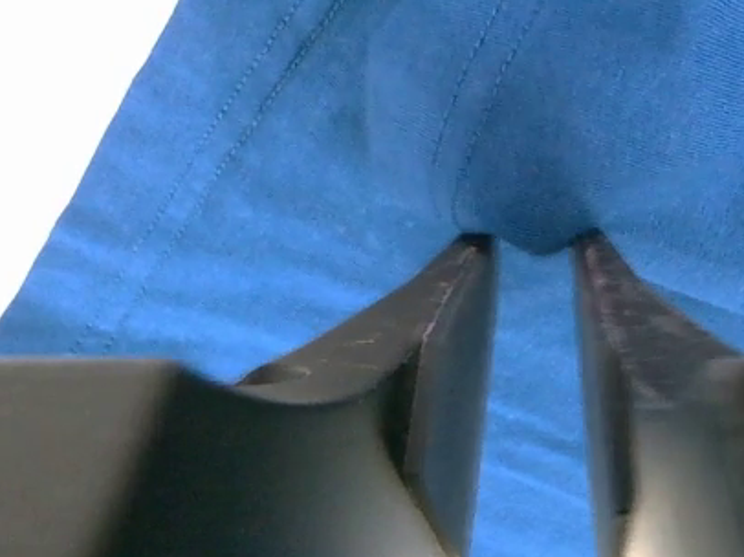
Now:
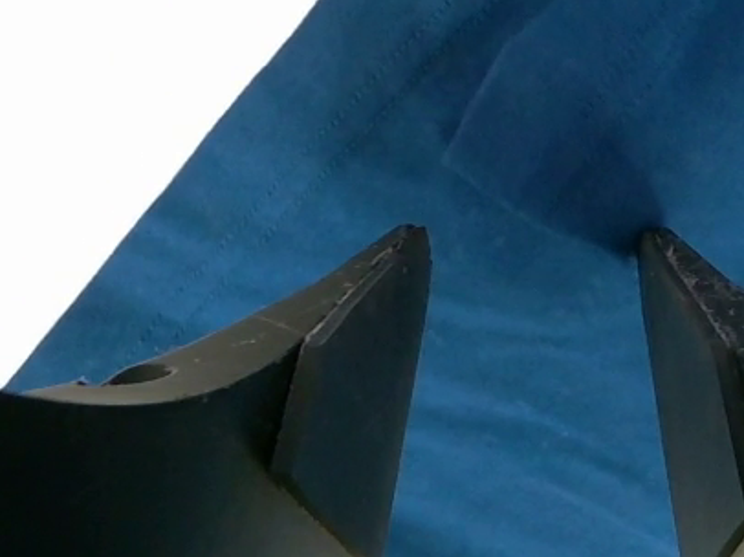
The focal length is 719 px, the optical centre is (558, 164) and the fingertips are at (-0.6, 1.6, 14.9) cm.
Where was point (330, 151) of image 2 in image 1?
[221, 146]
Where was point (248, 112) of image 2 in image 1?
[135, 113]
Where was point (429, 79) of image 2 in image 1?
[307, 63]
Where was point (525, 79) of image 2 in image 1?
[394, 75]
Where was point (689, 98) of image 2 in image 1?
[562, 57]
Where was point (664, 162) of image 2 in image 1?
[549, 132]
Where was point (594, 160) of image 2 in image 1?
[476, 142]
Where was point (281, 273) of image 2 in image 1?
[198, 275]
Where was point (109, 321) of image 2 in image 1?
[36, 336]
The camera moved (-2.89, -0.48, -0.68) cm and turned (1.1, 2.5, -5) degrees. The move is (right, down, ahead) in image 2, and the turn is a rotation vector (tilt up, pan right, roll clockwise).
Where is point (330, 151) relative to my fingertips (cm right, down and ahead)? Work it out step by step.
Same point in image 1: (221, 146)
Lens distortion: small
Corrected for the turn = (221, 146) rotated by (-1.1, -2.5, 5) degrees = (185, 128)
Parallax in x = 185 - 330 = -145 px
Pixels from centre = 185 - 558 = -373 px
Depth = (focal length × move right - pixels from centre × move ahead) / parallax = (719 × (-2.89) - (-373) × (-0.68)) / (-145) = (-2077.91 - 253.64) / (-145) = -2331.55 / (-145) = 16.1 cm
Right of the camera = (x - centre x) × depth / focal length = (330 - 558) × 16.1 / 719 = -5.1 cm
Down from the camera = (y - centre y) × depth / focal length = (151 - 164) × 16.1 / 719 = -0.3 cm
Offset = (right, down, depth) - fingertips = (-5.1, -0.3, 16.1) - (-0.6, 1.6, 14.9) = (-4.5, -1.9, 1.2) cm
Between the fingers? no
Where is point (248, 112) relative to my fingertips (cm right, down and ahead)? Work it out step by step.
Same point in image 1: (135, 113)
Lens distortion: small
Corrected for the turn = (135, 113) rotated by (-1.1, -2.5, 5) degrees = (98, 87)
Parallax in x = 98 - 248 = -150 px
Pixels from centre = 98 - 558 = -460 px
Depth = (focal length × move right - pixels from centre × move ahead) / parallax = (719 × (-2.89) - (-460) × (-0.68)) / (-150) = (-2077.91 - 312.8) / (-150) = -2390.71 / (-150) = 15.9 cm
Right of the camera = (x - centre x) × depth / focal length = (248 - 558) × 15.9 / 719 = -6.9 cm
Down from the camera = (y - centre y) × depth / focal length = (112 - 164) × 15.9 / 719 = -1.1 cm
Offset = (right, down, depth) - fingertips = (-6.9, -1.1, 15.9) - (-0.6, 1.6, 14.9) = (-6.3, -2.7, 1.0) cm
Between the fingers? no
